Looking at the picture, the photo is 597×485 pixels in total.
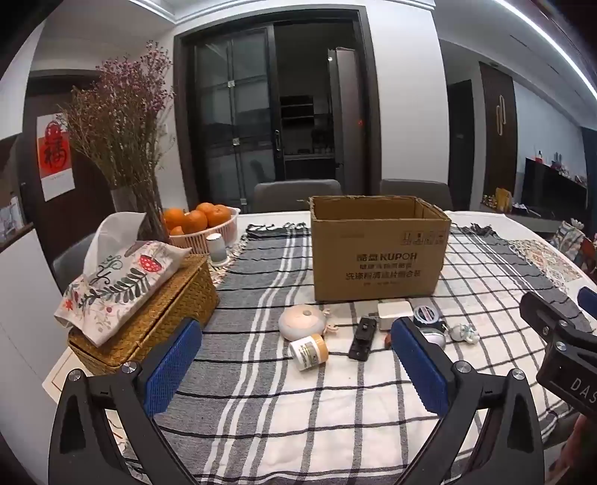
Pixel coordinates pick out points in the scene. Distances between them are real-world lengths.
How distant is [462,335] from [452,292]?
0.447 feet

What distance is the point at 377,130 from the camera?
1.403 m

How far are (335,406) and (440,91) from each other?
2009 millimetres

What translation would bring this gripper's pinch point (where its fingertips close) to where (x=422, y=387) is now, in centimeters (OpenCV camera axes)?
(5.1, 1.8, -6.1)

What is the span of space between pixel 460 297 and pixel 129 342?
536 millimetres

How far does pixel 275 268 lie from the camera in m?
0.510

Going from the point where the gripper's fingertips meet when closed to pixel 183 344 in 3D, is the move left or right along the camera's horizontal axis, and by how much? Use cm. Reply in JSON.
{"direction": "left", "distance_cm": 5.0}

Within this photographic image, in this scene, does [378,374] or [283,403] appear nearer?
[283,403]

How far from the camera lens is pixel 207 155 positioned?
1.686 m

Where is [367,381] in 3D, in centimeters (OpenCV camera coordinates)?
(9.0, 16.0, 24.6)

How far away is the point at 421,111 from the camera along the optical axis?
127.7 cm

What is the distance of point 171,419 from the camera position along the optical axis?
196 millimetres

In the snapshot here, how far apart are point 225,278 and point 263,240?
0.206 m

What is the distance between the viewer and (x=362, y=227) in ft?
1.047

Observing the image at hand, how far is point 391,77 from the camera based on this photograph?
118.6cm

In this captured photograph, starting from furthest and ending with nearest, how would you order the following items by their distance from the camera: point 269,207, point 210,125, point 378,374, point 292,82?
point 292,82 → point 210,125 → point 269,207 → point 378,374

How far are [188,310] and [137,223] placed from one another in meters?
0.155

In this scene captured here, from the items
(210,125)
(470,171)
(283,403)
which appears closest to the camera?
(283,403)

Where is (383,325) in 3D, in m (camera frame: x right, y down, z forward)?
(0.129, 0.107, 0.312)

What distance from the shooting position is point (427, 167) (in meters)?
1.473

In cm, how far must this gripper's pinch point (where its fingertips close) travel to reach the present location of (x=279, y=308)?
26.8

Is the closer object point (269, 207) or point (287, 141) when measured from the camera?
point (269, 207)

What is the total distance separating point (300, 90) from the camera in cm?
218.8

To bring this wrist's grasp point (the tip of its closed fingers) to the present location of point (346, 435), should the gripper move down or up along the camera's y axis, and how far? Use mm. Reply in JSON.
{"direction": "down", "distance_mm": 160}

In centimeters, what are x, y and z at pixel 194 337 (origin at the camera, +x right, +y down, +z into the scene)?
(-5.0, 4.1, 10.0)

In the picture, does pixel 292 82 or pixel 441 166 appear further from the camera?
pixel 292 82

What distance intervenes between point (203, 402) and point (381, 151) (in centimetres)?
171.6
